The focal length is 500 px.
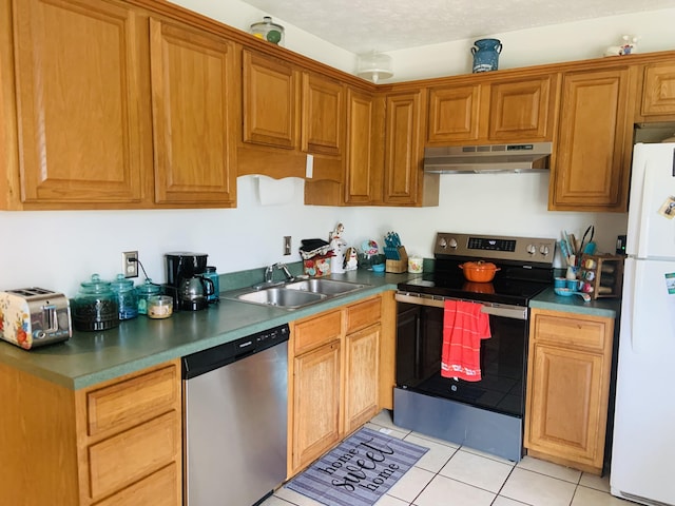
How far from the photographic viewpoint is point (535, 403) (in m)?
2.75

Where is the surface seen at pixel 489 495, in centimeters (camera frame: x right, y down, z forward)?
(75, 120, 248)

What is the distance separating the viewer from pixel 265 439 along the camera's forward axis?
7.46 feet

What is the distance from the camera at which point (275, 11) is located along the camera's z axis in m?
2.88

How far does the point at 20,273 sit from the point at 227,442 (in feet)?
3.44

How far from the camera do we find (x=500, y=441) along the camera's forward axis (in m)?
2.82

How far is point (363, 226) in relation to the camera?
3.90 meters

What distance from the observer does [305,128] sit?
2.81 metres

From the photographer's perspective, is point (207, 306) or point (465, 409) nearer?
point (207, 306)

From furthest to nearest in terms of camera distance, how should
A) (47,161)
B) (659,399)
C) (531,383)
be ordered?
(531,383) > (659,399) > (47,161)

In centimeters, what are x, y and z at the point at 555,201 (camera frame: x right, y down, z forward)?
(125, -29, 290)

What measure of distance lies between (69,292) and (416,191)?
7.07 ft

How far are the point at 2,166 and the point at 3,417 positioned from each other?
2.95 ft

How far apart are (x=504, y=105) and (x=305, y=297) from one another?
1.65 meters

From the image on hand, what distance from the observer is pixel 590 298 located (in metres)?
2.70

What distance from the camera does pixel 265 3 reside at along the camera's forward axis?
2764 millimetres

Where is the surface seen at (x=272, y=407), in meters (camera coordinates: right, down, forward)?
(-0.30, 0.70, 2.29)

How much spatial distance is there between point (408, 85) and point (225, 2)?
1.27m

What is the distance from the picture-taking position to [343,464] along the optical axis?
2.73m

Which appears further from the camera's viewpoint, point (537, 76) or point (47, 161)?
point (537, 76)

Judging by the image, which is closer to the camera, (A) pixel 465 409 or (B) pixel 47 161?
(B) pixel 47 161

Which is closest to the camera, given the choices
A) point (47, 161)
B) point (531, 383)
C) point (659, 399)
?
point (47, 161)

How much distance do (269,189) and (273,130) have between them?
0.39 m
